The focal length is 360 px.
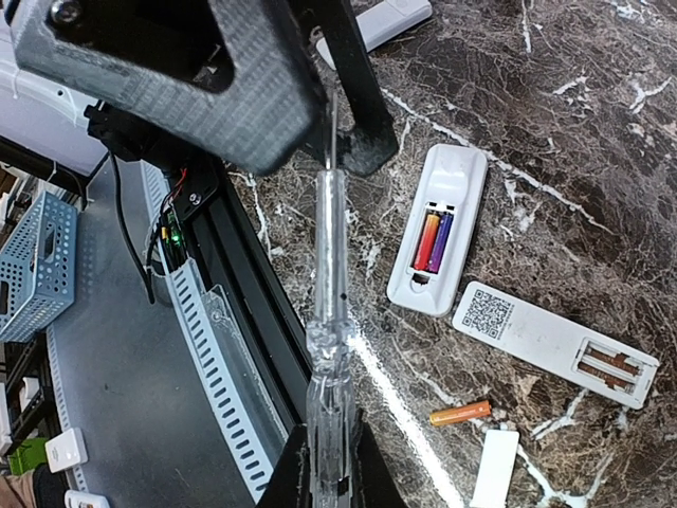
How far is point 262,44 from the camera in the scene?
49mm

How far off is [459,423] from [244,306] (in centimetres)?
21.8

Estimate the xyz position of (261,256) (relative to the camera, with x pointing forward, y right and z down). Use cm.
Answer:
(34.1, -6.3, 0.2)

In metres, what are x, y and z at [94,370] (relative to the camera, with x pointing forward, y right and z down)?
(0.426, -0.335, 0.166)

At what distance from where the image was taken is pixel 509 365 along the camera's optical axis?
0.222 meters

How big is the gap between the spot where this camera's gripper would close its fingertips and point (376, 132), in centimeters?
9.0

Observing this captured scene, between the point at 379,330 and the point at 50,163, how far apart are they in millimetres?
636

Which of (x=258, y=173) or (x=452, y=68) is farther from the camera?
(x=452, y=68)

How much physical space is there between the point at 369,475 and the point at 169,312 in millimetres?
364

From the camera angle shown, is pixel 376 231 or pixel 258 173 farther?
pixel 376 231

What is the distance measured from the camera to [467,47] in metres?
0.300

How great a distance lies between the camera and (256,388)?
30.2 centimetres

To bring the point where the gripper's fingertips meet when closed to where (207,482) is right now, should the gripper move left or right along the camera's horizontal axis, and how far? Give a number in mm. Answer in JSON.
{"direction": "left", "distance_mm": 121}

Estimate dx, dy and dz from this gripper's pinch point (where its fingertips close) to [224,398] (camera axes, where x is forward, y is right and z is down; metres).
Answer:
(0.222, -0.099, 0.084)

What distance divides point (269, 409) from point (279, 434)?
0.080ft

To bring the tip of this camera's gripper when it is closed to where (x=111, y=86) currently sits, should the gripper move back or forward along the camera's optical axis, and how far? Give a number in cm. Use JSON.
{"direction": "back", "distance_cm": 3.7}

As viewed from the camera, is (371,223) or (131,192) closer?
(371,223)

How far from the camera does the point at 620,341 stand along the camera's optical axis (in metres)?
0.189

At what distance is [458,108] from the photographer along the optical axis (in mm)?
289

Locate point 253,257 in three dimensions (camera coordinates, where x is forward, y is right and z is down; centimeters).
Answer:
(34.9, -7.3, 0.3)

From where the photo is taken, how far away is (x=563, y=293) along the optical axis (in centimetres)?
21.7

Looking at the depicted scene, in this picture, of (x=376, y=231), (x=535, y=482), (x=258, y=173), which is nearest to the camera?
(x=258, y=173)

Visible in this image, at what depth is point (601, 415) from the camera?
7.15 inches

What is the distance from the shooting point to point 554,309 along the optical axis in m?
0.217

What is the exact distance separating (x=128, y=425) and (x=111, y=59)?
1.482 feet

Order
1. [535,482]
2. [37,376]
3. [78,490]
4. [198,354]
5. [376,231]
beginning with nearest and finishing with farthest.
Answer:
[535,482] < [376,231] < [198,354] < [78,490] < [37,376]
